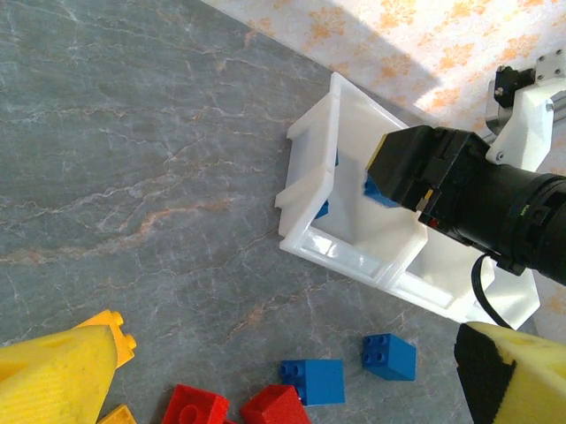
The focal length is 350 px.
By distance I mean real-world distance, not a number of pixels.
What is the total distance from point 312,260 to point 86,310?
179 millimetres

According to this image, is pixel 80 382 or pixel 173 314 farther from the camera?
pixel 173 314

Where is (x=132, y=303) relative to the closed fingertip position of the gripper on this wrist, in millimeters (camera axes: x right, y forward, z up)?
(-102, 144, -28)

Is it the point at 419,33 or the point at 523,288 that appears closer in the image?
the point at 523,288

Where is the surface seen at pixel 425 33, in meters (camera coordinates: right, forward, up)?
(0.210, 0.493, 0.257)

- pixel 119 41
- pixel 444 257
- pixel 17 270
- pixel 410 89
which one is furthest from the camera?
pixel 410 89

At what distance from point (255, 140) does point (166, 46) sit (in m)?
0.12

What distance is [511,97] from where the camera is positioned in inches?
9.36

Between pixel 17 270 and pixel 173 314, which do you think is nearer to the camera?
pixel 17 270

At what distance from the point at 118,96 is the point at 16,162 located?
0.316 ft

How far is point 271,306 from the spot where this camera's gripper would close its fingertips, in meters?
0.21

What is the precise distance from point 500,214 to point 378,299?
20.0cm

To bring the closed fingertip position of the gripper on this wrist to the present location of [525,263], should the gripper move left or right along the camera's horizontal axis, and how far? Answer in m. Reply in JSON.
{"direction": "right", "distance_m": 0.144}

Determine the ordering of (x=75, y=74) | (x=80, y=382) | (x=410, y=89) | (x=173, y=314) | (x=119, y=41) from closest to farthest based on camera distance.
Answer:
(x=80, y=382)
(x=173, y=314)
(x=75, y=74)
(x=119, y=41)
(x=410, y=89)

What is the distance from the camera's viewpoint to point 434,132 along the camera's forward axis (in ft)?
0.82

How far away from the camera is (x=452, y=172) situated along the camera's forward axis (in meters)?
0.23

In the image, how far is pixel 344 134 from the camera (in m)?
0.40

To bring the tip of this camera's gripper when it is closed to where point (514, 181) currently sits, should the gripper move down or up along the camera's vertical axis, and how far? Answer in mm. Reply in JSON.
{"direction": "up", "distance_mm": 54}

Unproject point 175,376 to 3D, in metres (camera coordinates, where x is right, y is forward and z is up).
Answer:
(-0.071, 0.237, -0.113)

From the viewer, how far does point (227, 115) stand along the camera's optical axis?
0.35 m

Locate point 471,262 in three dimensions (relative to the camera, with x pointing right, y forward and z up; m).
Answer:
(0.223, 0.398, -0.058)

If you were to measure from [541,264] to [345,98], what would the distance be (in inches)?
9.13

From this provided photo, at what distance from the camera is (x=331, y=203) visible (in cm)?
39.0

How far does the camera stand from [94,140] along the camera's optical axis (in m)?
0.26

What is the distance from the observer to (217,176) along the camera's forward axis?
1.042ft

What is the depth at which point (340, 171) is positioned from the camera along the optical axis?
420 mm

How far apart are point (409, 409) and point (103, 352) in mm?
357
